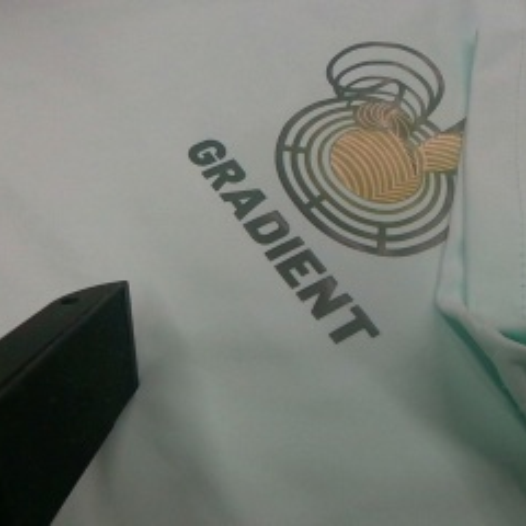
Q: How much jaw opening does the logo @ (367, 158) require? (Unit: metres) No need to be exact.
A: 0.05 meters
Q: Camera distance of the logo @ (367, 158)? (Unit: metres) No need to be exact.
A: 0.12 meters
